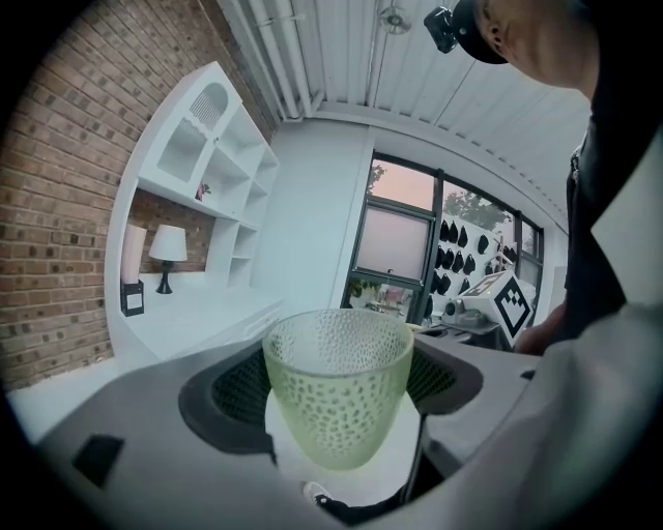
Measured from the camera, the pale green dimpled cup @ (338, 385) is 1.9 inches away.
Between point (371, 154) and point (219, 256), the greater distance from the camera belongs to point (371, 154).
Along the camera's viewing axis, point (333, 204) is 54.9 inches out.
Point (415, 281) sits 63.9 inches from the camera.
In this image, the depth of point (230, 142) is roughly 33.3 inches.
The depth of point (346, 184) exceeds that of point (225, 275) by 17.0 inches.
